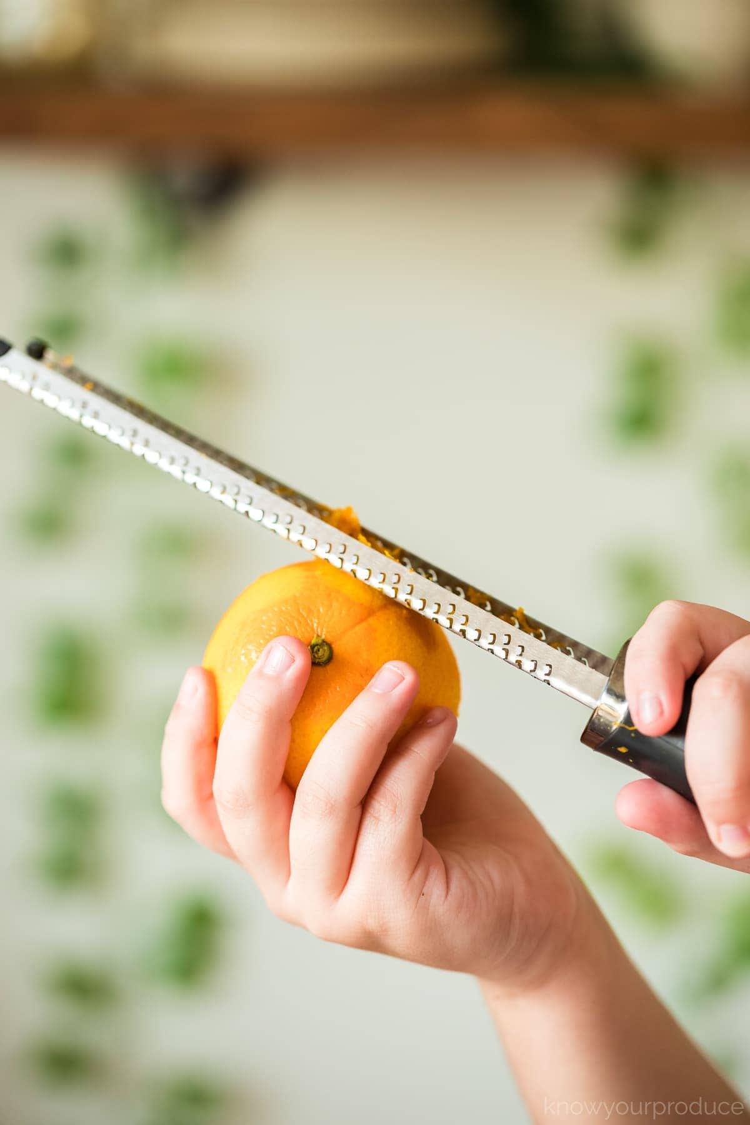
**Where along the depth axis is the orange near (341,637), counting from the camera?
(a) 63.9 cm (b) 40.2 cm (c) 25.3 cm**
(b)

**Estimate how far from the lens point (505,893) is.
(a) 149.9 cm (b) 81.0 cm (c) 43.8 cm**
(c)

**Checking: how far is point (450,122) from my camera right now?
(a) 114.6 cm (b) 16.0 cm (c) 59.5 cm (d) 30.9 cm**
(c)

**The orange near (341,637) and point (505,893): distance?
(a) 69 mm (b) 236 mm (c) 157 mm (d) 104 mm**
(d)

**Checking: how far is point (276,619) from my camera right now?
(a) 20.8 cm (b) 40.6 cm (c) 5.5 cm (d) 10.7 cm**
(b)

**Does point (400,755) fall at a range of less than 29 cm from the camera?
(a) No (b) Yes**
(a)

